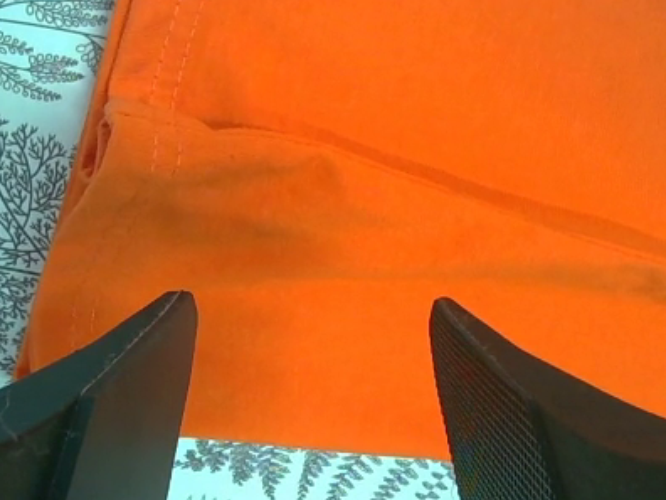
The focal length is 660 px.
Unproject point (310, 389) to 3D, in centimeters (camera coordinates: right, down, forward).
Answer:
(-0.8, 4.5, 21.7)

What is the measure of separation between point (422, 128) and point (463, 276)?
5.2 centimetres

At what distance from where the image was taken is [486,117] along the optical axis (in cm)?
20.9

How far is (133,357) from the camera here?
0.335ft

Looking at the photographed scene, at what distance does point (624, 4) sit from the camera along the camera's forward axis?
21.4 cm

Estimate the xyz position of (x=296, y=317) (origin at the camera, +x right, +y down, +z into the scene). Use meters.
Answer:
(-0.011, 0.021, 0.208)

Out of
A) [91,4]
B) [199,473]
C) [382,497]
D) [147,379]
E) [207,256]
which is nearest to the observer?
[147,379]

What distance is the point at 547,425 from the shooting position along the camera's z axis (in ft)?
0.256

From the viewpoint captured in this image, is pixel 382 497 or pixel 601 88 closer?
pixel 601 88

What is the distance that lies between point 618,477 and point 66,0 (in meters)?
0.158

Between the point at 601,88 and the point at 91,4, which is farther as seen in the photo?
the point at 601,88

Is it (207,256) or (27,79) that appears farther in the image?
(207,256)

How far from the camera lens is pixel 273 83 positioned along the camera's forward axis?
0.181m

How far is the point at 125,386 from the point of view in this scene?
0.097 metres

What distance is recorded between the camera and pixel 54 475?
2.86 inches

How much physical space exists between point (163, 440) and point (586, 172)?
0.562 ft

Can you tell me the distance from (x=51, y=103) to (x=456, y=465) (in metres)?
0.130

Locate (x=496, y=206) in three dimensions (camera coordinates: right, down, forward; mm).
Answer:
(53, -14, 216)

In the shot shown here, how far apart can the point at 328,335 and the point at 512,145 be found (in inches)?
3.37

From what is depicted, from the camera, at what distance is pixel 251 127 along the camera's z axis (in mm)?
182

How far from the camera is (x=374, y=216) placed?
195mm

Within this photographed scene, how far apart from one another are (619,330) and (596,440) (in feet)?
0.676

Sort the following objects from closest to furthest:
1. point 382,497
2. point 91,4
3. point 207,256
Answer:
1. point 91,4
2. point 207,256
3. point 382,497
